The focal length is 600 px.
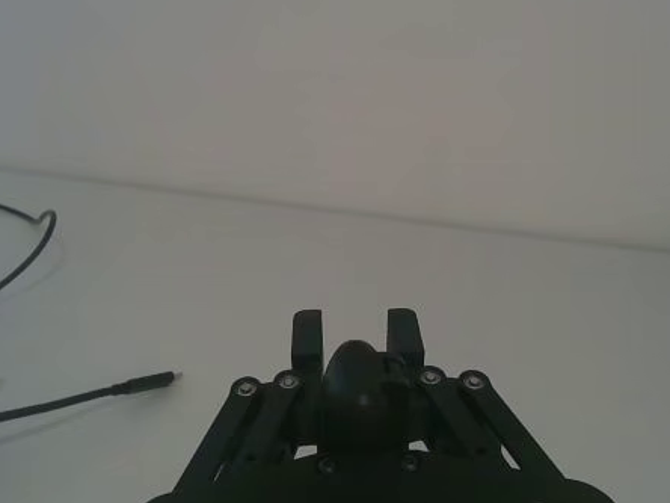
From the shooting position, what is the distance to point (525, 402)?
0.379m

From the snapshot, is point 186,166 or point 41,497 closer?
point 41,497

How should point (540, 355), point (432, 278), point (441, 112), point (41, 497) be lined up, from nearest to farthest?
point (41, 497), point (540, 355), point (432, 278), point (441, 112)

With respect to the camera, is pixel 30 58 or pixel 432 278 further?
pixel 30 58

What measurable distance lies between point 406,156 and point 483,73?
0.110 metres

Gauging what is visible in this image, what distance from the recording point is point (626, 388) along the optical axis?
39.3cm

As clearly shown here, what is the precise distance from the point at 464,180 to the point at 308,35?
0.682 feet

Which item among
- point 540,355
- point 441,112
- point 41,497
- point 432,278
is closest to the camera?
point 41,497

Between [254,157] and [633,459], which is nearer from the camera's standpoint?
[633,459]

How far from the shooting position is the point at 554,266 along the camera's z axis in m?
0.500

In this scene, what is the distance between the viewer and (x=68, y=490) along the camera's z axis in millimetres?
316

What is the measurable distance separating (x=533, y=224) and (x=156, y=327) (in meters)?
0.379

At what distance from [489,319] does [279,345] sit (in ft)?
0.512

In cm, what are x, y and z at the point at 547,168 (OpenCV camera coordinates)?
(20.6, -8.1, 57.1)

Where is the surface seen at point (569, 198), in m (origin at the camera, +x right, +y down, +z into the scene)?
(0.230, -0.052, 0.580)

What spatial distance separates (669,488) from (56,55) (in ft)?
2.106

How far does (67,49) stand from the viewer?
599mm

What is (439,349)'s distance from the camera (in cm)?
41.4

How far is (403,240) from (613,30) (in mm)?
255

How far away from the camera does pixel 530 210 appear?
0.594 meters

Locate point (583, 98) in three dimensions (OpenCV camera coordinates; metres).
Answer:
(0.226, -0.139, 0.531)

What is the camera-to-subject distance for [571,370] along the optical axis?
1.323 ft

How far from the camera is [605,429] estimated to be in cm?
36.4
